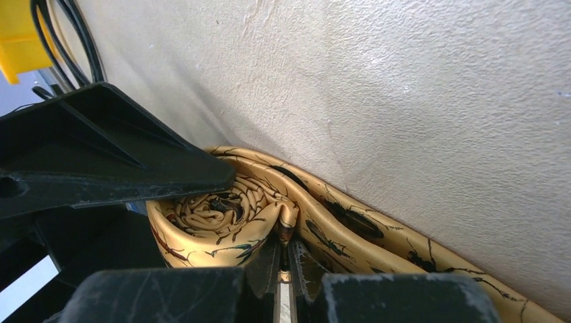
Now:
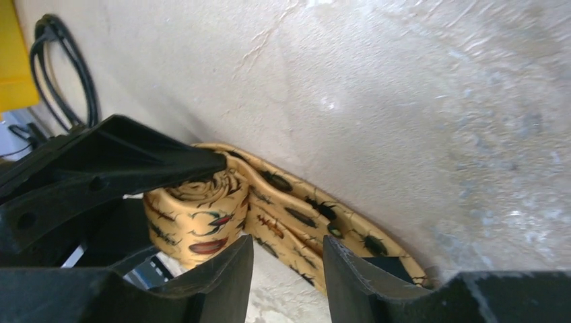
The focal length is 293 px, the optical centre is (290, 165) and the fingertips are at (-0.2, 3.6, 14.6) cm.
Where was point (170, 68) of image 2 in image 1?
[165, 21]
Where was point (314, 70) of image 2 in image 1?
[378, 20]
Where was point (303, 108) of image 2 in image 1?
[352, 87]
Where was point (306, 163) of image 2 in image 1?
[350, 175]
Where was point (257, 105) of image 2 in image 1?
[279, 78]
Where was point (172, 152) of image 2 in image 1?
[158, 148]
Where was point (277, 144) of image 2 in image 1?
[306, 140]
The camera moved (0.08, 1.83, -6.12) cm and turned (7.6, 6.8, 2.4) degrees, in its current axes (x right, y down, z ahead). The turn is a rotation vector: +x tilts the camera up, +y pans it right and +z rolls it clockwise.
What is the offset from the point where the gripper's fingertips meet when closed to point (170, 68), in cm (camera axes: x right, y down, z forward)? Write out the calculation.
In image 1: (165, 21)
Lens distortion: small
With the camera's turn undone = (165, 21) rotated by (-7.6, -6.8, -2.4) degrees = (124, 66)
Disparity in x = 124 - 170 = -46 px
Pixels from centre = 124 - 290 = -166 px
Depth = (focal length · move right - pixels from centre · move ahead) / disparity = (293 · 0.08 - (-166) · (-6.12)) / (-46) = (23.44 - 1015.92) / (-46) = -992.48 / (-46) = 21.6 cm
Right of the camera = (x - centre x) · depth / focal length = (170 - 290) · 21.6 / 293 = -8.8 cm
Down from the camera = (y - centre y) · depth / focal length = (68 - 165) · 21.6 / 293 = -7.2 cm
From the fingertips = (right, down, depth) - fingertips = (-8.8, -7.2, 21.6) - (-0.2, 3.6, 14.6) = (-8.6, -10.8, 7.0) cm
Would the fingertips close on that exact spot? no
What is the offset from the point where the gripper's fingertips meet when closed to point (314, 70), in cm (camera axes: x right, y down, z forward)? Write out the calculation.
In image 1: (378, 20)
Lens distortion: small
With the camera's turn undone = (378, 20) rotated by (-7.6, -6.8, -2.4) degrees = (333, 66)
Disparity in x = 333 - 314 = 19 px
Pixels from centre = 333 - 290 = 43 px
Depth = (focal length · move right - pixels from centre · move ahead) / disparity = (293 · 0.08 - 43 · (-6.12)) / 19 = (23.44 - (-263.16)) / 19 = 286.6 / 19 = 15.1 cm
Right of the camera = (x - centre x) · depth / focal length = (314 - 290) · 15.1 / 293 = 1.2 cm
Down from the camera = (y - centre y) · depth / focal length = (70 - 165) · 15.1 / 293 = -4.9 cm
From the fingertips = (right, down, depth) - fingertips = (1.2, -4.9, 15.1) - (-0.2, 3.6, 14.6) = (1.4, -8.5, 0.5) cm
Would the fingertips close on that exact spot? no
